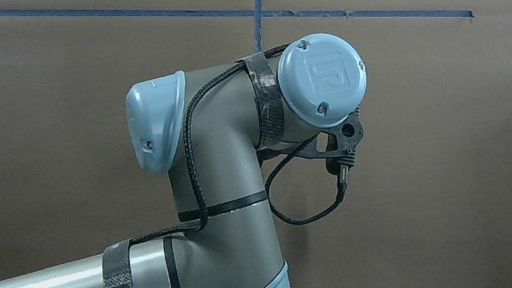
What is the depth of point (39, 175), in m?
0.817
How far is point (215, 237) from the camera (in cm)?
48.1
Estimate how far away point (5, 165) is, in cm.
81.7
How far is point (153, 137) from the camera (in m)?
0.478
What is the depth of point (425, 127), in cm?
83.7
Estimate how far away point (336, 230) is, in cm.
79.2
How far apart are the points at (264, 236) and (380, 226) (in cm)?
33.8
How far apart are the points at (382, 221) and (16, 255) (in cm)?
46.1
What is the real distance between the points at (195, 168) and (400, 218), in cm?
39.3
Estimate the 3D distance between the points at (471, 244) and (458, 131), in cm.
14.8
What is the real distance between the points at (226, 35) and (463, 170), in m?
0.373
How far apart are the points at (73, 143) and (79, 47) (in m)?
0.139
